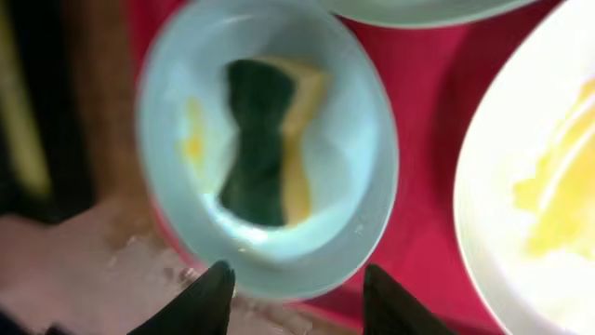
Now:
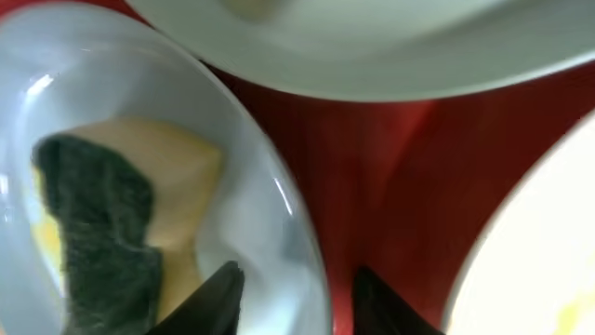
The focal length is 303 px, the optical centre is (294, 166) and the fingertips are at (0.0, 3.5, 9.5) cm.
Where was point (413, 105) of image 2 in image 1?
[455, 28]
